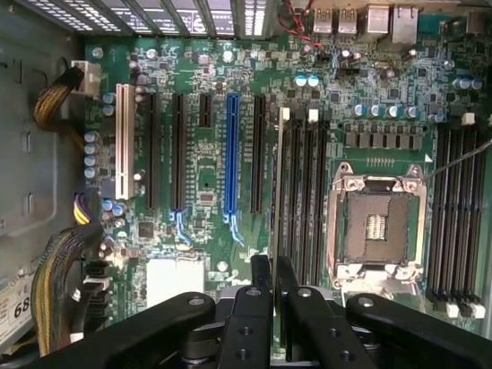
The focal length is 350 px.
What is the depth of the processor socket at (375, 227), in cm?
28.1
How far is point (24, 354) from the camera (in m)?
0.225
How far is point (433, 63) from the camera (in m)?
0.270
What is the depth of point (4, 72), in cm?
19.3
